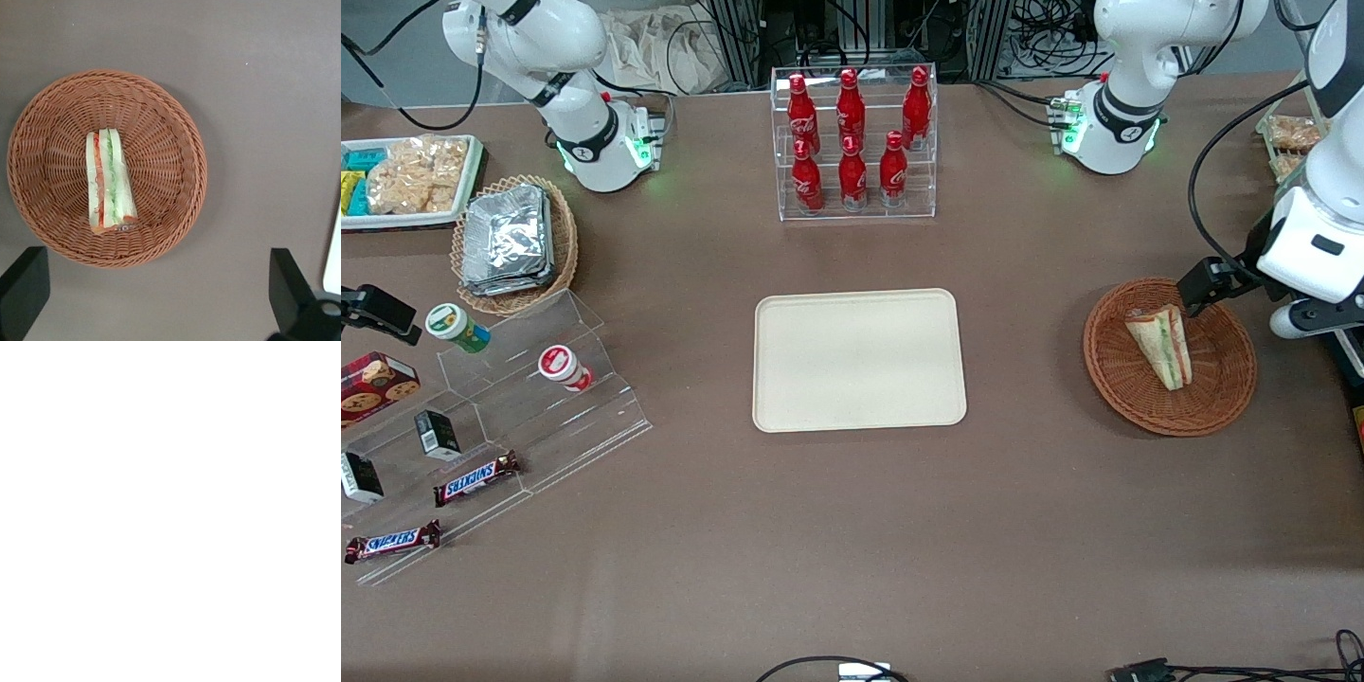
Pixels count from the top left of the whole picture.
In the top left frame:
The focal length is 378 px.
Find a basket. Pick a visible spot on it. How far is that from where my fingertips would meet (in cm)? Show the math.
Where the fingertips would meet: pixel (162, 253), depth ~ 16.3 cm
Basket: pixel (42, 176), depth ~ 58.9 cm
Ahead = object depth - fingertip depth = 58.9 - 16.3 = 42.6 cm
Right of the fingertips ~ -22.0 cm
Down from the fingertips ~ 1.7 cm
Distance = sqrt(ahead**2 + right**2 + down**2) = sqrt(42.6**2 + (-22.0)**2 + 1.7**2) = 48.0 cm
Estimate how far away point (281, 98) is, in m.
0.563
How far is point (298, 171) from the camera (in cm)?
57.8
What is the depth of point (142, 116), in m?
0.567
